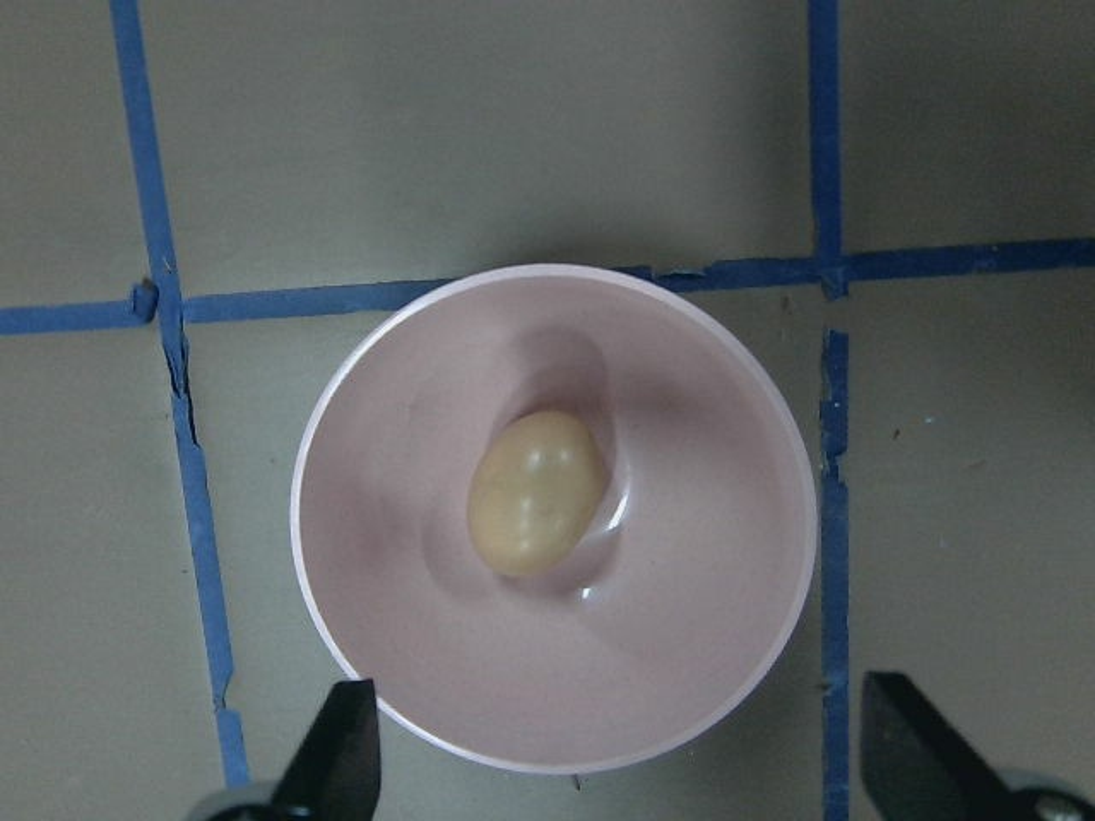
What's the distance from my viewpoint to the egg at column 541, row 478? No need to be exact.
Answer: 261mm
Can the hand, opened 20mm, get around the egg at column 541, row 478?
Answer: No
